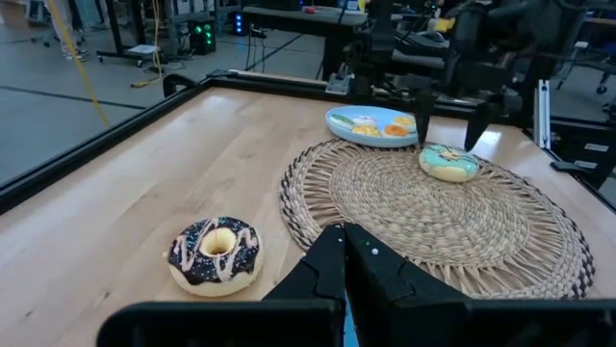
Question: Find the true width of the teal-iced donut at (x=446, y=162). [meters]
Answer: 0.080 meters.

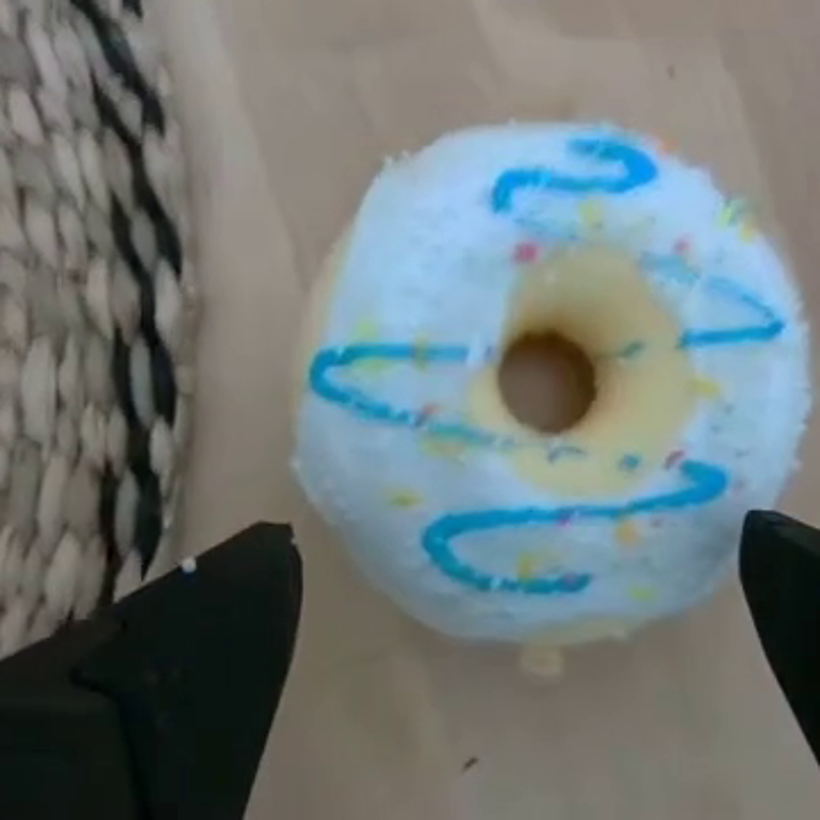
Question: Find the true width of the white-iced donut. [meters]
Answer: 0.074 meters.

